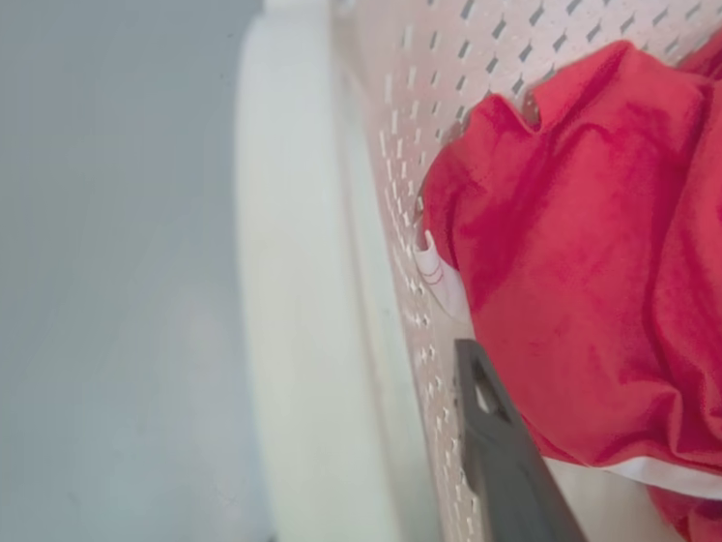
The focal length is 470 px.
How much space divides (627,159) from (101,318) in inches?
8.98

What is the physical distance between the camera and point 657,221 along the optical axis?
164mm

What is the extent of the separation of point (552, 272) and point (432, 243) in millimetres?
43

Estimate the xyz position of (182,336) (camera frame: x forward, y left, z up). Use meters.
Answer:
(0.225, 0.079, -0.030)

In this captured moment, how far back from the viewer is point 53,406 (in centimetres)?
22.4

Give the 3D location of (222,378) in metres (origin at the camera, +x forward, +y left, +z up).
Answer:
(0.224, 0.062, -0.049)

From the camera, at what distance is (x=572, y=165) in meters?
0.163

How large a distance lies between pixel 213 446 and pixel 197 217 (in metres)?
0.104

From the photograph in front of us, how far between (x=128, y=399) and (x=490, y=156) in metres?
0.186

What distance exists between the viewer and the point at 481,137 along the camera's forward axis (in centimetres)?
16.0

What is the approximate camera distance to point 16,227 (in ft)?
0.760

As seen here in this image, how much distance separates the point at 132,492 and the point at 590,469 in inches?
7.76

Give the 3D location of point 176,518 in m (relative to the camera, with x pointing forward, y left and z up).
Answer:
(0.218, 0.084, -0.112)

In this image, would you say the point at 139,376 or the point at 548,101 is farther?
the point at 139,376

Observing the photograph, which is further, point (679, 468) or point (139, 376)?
point (139, 376)

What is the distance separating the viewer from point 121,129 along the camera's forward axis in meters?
0.234

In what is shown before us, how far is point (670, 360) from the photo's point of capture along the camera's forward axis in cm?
15.3

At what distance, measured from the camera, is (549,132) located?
0.545ft

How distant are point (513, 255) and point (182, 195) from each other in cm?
15.1

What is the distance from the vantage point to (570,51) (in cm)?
15.6
